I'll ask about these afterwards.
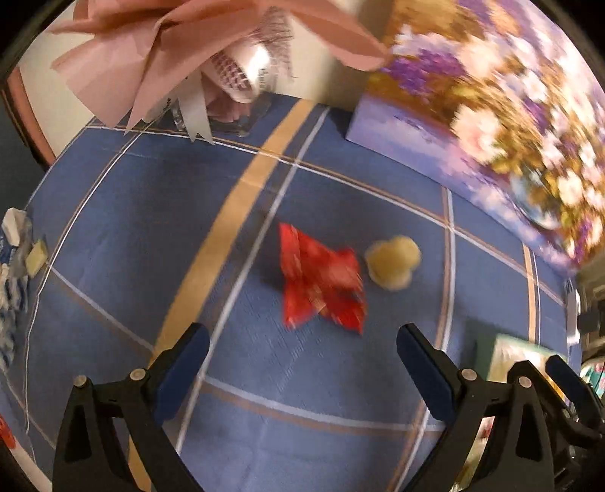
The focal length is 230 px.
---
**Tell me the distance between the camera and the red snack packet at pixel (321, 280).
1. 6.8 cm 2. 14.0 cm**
2

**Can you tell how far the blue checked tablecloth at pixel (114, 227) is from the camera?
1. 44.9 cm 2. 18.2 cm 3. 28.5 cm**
2

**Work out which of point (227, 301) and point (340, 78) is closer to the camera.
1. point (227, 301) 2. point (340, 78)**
1

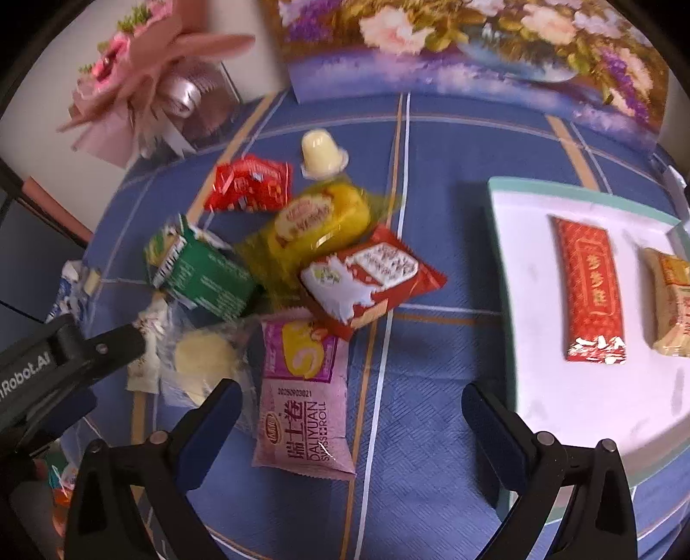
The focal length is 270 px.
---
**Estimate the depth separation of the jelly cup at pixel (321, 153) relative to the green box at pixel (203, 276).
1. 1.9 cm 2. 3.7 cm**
2

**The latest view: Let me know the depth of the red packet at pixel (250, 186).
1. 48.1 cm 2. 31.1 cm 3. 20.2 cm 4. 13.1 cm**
3

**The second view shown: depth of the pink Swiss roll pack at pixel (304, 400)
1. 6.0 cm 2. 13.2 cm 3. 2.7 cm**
2

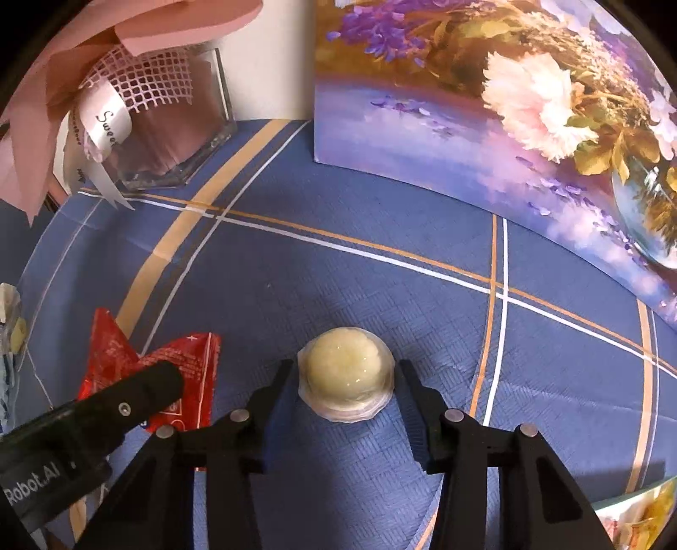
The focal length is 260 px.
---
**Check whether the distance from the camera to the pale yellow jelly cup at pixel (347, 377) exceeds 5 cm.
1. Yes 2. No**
1

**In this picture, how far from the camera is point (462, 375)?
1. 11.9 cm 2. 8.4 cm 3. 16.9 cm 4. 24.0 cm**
1

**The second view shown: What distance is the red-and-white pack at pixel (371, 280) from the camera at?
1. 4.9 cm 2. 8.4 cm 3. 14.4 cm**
3

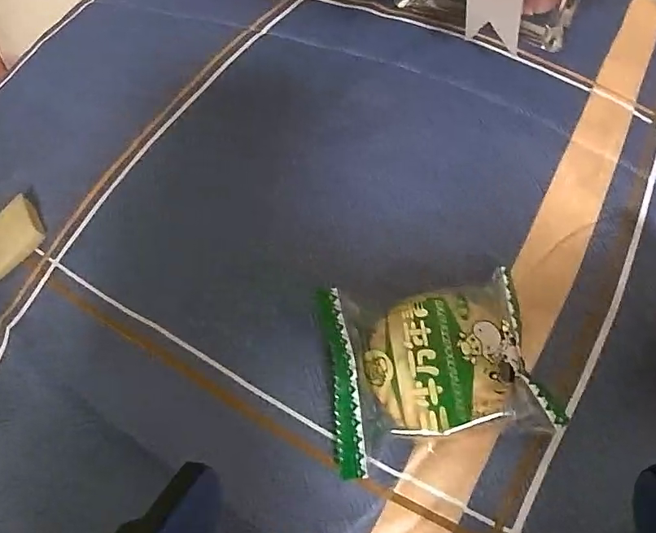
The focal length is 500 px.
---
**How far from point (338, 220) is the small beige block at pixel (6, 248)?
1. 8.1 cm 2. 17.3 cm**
2

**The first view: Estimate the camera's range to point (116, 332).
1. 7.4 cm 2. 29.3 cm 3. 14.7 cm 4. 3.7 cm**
3

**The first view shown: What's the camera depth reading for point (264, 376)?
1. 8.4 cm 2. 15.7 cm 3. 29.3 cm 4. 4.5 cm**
2

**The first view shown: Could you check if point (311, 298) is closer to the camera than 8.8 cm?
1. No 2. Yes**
1

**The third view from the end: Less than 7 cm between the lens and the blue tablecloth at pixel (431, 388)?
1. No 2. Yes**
1

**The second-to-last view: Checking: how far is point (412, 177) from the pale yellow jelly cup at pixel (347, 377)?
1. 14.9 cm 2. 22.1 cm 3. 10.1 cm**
1

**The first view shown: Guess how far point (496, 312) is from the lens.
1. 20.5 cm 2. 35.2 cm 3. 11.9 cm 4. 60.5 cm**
1

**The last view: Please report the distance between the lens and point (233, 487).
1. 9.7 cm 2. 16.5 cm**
2

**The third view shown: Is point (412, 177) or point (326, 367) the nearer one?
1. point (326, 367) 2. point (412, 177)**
1

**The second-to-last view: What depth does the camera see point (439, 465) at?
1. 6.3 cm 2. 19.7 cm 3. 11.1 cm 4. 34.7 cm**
1

